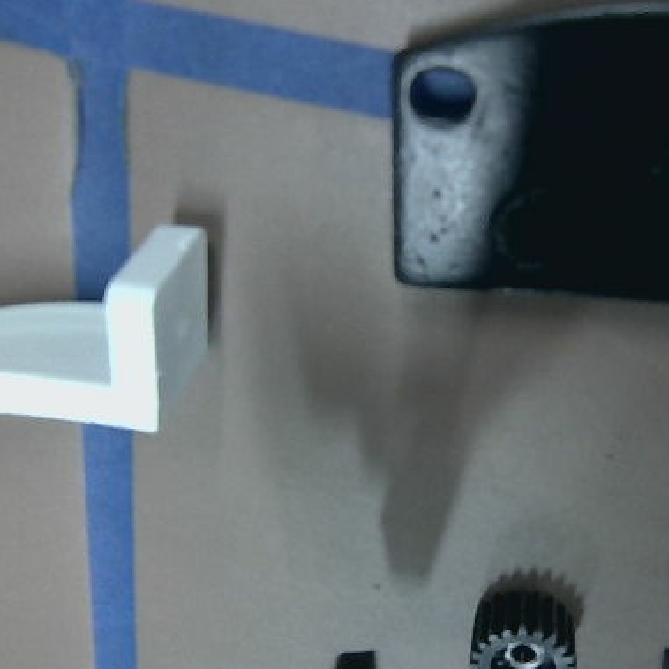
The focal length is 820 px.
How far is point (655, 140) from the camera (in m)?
0.12
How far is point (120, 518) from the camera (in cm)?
17.0
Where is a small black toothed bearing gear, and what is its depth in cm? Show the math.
Pixel: (523, 648)
Endpoints: (472, 646), (574, 646)
Size in the image = 574 - 472 = 102 px
Physical size ~ 2.1 cm
Depth = focal length * physical size / size in the image = 820 * 2.1 / 102 = 16.9 cm
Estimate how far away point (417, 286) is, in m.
0.14
